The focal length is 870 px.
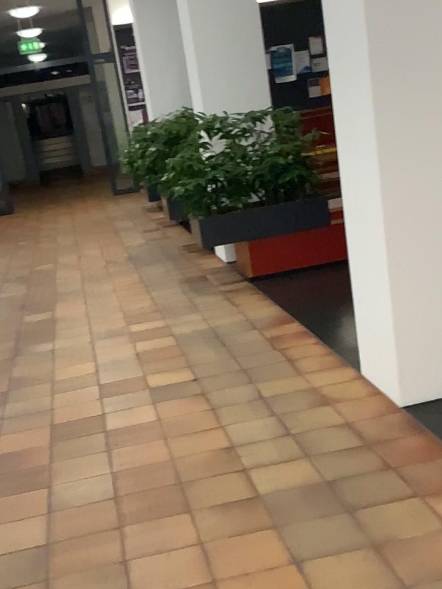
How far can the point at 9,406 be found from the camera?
14.5 feet

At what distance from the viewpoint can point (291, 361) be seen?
14.5 ft

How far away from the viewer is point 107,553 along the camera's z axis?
277 centimetres

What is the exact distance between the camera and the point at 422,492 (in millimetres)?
2881

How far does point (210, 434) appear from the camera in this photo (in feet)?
12.0

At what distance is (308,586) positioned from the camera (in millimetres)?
2423

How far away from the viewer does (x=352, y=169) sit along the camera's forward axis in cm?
375

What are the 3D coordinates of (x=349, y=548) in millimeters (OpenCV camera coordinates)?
(390, 774, 2589)

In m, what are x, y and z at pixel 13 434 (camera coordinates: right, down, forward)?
(-0.97, 0.66, 4.00)

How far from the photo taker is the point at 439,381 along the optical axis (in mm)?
3684

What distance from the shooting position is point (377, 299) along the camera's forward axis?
3.62 meters

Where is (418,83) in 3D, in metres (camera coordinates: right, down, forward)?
(0.76, -0.81, 3.42)
